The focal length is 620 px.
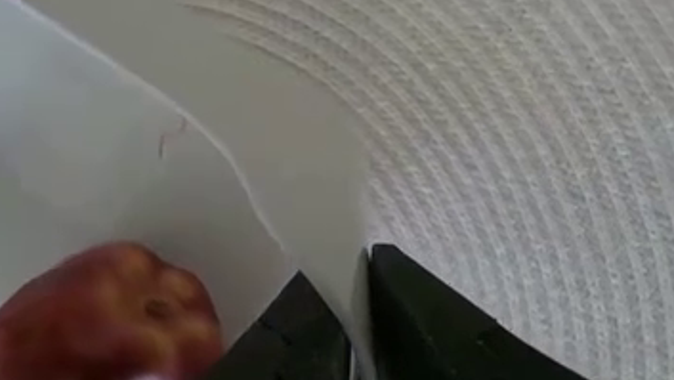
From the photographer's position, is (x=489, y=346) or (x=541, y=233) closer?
(x=489, y=346)

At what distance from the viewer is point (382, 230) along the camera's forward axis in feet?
0.587

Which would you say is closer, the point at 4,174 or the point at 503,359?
the point at 503,359

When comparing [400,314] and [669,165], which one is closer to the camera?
[400,314]

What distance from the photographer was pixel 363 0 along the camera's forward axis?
16.9cm

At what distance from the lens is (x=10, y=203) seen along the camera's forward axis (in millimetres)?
169

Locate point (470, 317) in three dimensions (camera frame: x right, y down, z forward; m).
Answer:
(0.016, 0.016, 0.078)

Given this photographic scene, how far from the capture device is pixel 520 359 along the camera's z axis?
0.067 m

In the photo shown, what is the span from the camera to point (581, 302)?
16.7cm

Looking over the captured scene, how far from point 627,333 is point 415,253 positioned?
0.058m

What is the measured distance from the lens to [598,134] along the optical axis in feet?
0.530

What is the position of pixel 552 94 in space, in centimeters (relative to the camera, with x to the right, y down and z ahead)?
(5.6, -2.5, 16.3)

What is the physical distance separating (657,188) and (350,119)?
81 millimetres

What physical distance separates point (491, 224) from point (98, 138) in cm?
10.7

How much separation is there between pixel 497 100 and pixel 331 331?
0.360ft

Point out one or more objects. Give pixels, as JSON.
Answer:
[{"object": "small red fruit", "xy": [75, 331]}]

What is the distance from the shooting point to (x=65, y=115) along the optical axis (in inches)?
6.16

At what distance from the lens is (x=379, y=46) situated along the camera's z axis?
0.170 meters
